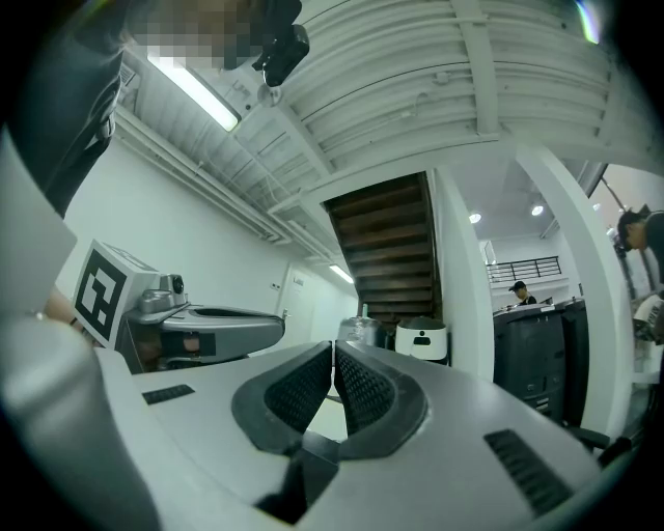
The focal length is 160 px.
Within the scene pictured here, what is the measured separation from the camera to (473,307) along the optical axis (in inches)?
28.84

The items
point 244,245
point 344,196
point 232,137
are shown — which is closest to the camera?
point 232,137

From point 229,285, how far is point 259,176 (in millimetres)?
1578

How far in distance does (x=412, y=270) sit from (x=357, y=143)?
1.671 meters

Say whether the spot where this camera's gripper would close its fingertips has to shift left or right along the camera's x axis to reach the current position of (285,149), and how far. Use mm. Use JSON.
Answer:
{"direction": "left", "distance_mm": 505}

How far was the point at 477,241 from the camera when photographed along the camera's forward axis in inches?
31.39

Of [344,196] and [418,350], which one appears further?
[344,196]

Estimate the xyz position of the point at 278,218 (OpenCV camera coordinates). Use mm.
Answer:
(-779, -676, 2114)

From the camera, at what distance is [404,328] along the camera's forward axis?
1446 millimetres

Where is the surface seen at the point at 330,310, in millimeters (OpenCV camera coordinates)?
(-72, 1142, 3889)

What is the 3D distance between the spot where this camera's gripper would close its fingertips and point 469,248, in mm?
1142

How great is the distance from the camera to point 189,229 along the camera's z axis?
162.5 cm

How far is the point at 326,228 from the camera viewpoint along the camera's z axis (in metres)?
2.269

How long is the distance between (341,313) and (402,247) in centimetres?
289.0

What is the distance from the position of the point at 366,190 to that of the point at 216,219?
213.5 centimetres

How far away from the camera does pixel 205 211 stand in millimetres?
1808

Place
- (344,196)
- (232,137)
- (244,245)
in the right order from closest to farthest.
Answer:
(232,137), (344,196), (244,245)

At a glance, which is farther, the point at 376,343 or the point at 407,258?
the point at 407,258

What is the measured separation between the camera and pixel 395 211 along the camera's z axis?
1731 millimetres

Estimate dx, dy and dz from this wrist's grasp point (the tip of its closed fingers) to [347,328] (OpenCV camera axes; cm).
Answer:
(17.2, 69.8, 169.5)

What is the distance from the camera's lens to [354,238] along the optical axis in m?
2.158

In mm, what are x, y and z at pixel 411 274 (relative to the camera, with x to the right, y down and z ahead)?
(1105, 122, 2084)

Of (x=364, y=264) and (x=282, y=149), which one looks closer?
(x=282, y=149)

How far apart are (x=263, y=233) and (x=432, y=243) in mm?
2500

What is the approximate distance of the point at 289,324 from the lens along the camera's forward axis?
112.23 inches

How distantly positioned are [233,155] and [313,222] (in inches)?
57.42

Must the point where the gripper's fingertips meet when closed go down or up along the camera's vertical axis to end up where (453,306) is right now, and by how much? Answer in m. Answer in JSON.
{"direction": "down", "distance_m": 0.351}
